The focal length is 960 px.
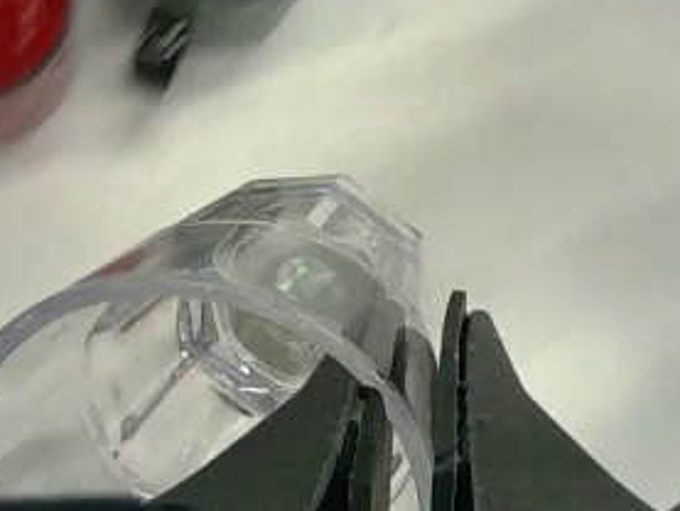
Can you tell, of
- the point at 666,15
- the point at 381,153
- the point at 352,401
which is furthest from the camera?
the point at 666,15

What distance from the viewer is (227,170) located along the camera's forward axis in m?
0.424

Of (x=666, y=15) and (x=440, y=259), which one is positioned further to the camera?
(x=666, y=15)

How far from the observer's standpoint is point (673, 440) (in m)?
0.460

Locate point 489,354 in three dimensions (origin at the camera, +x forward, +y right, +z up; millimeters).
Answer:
(121, 19, -13)

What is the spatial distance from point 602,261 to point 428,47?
0.134 metres

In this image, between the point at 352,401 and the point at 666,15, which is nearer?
the point at 352,401

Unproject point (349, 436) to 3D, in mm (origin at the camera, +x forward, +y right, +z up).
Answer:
(99, 1, -18)

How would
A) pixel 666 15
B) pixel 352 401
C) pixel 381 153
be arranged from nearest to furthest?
pixel 352 401 → pixel 381 153 → pixel 666 15

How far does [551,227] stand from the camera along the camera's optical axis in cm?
45.4

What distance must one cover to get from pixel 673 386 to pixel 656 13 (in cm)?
19.2

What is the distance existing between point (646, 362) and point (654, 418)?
28mm

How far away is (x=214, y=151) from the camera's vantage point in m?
0.423

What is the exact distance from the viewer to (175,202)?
1.372 feet

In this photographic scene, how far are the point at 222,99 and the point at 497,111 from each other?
129mm

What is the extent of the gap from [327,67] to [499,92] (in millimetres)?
84

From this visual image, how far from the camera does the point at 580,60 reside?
1.524 feet

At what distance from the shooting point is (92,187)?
412 millimetres

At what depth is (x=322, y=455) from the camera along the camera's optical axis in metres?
0.090

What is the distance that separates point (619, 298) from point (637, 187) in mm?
57

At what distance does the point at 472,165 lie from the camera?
44.8 centimetres

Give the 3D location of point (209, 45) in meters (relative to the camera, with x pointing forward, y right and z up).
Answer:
(0.422, -0.055, 0.091)
